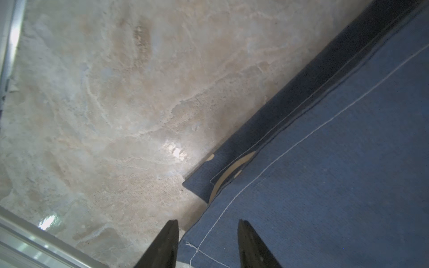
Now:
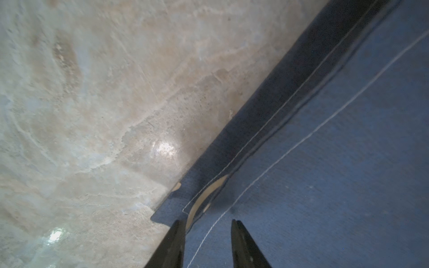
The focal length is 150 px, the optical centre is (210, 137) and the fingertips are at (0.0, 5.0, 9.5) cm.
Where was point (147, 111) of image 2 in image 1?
[197, 89]
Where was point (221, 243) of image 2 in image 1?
[240, 215]
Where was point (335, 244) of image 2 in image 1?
[340, 229]
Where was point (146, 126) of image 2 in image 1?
[194, 102]
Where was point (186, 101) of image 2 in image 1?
[230, 84]
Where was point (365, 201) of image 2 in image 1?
[370, 189]
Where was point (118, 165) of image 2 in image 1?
[163, 133]
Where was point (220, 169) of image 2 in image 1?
[250, 145]
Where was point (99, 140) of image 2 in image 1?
[153, 109]
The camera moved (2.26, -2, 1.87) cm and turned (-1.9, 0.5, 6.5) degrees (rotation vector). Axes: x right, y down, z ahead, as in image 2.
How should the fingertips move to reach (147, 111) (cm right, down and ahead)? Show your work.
Match in image 1: (197, 89)
Lens distortion: small
Corrected for the turn = (197, 89) rotated by (1.9, -0.5, -6.5) degrees = (190, 85)
Disparity in x = 190 − 147 = 43 px
Pixels from centre = 190 − 210 = -20 px
Depth = (focal length × move right − pixels from centre × move ahead) ÷ disparity = (150 × 2.26 − (-20) × 1.87) ÷ 43 = (339 − (-37.4)) ÷ 43 = 376.4 ÷ 43 = 8.8 cm
Right of the camera = (x − centre x) × depth ÷ focal length = (147 − 210) × 8.8 ÷ 150 = -3.7 cm
Down from the camera = (y − centre y) × depth ÷ focal length = (111 − 137) × 8.8 ÷ 150 = -1.5 cm
From the fingertips = (right, down, depth) − fingertips = (-3.7, -1.5, 8.8) − (0.0, 5.0, 9.5) = (-3.7, -6.5, -0.7) cm
Between the fingers? no
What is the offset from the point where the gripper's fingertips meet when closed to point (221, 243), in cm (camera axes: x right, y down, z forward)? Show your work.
Match in image 1: (240, 215)
Lens distortion: small
Corrected for the turn = (240, 215) rotated by (1.9, -0.5, -6.5) degrees = (246, 205)
Disparity in y = 205 − 243 = -38 px
Pixels from centre = 205 − 137 = 68 px
Depth = (focal length × move down − pixels from centre × move ahead) ÷ disparity = (150 × (-2) − 68 × 1.87) ÷ (-38) = (-300 − 127.16) ÷ (-38) = -427.16 ÷ (-38) = 11.2 cm
Right of the camera ≈ 0.8 cm
Down from the camera ≈ 7.4 cm
From the fingertips = (right, down, depth) − fingertips = (0.8, 7.4, 11.2) − (0.0, 5.0, 9.5) = (0.8, 2.4, 1.7) cm
Between the fingers? no
